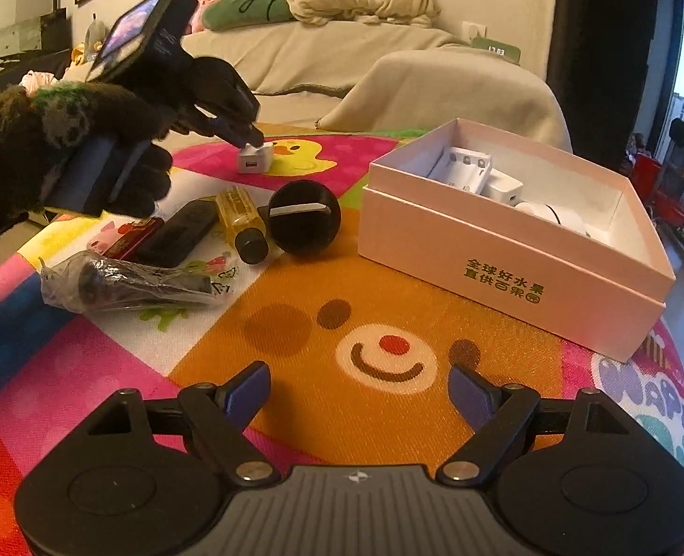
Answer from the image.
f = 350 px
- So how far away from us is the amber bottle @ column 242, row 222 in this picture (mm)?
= 224
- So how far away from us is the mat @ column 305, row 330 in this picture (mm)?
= 187
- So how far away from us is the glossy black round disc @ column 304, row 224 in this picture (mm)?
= 223
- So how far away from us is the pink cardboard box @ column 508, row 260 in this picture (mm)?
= 178
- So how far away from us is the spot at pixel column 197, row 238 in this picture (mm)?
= 248
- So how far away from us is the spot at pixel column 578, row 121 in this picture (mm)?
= 657
